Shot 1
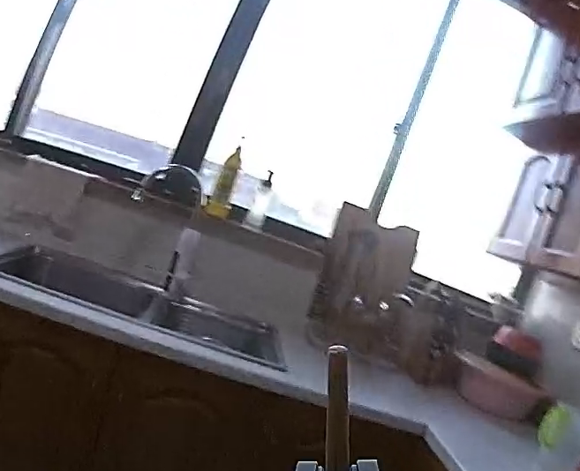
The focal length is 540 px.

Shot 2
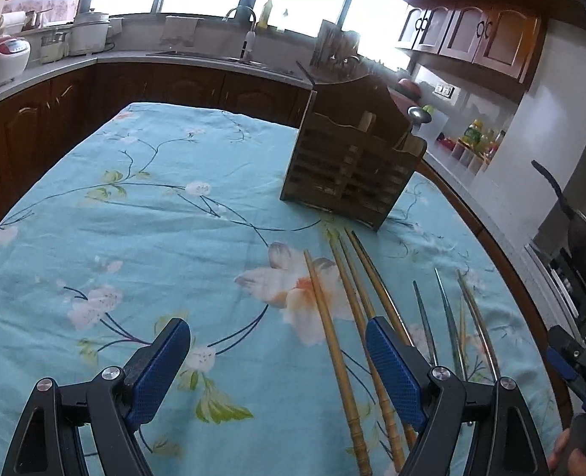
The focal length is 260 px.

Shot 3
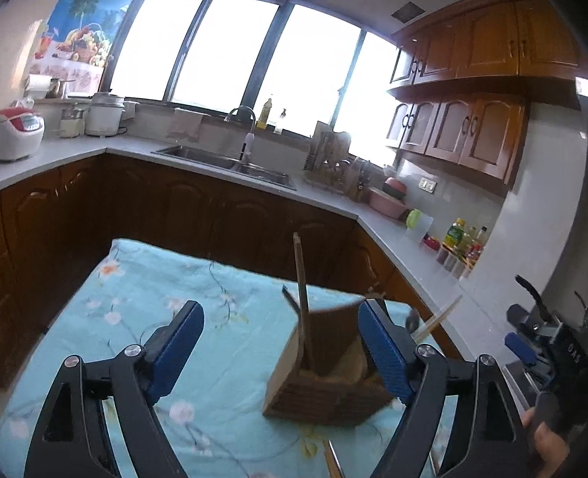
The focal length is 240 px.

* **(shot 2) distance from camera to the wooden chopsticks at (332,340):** 0.19 m
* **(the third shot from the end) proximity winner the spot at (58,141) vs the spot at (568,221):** the spot at (568,221)
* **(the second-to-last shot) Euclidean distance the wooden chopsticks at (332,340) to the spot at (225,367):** 0.09 m
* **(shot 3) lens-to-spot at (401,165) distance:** 1.83 m
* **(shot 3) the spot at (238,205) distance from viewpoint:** 1.15 m
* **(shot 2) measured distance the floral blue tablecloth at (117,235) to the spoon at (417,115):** 0.38 m
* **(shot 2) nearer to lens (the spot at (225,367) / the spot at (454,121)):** the spot at (225,367)
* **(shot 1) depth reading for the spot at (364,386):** 1.31 m
